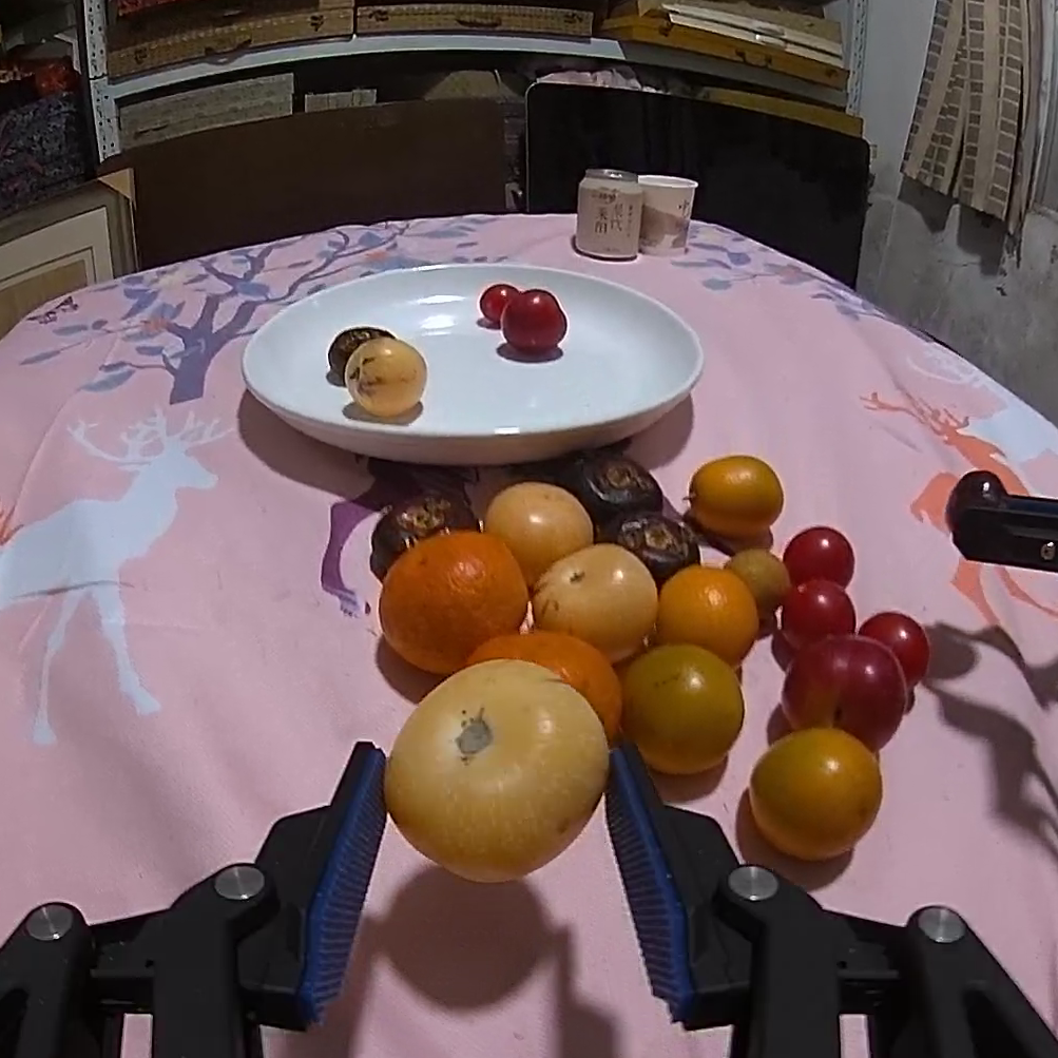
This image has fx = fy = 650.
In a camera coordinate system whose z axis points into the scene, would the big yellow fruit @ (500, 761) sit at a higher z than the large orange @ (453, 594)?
no
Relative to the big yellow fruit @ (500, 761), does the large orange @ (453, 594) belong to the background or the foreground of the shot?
the background
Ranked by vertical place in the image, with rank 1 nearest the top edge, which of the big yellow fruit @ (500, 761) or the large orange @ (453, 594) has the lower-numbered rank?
the large orange
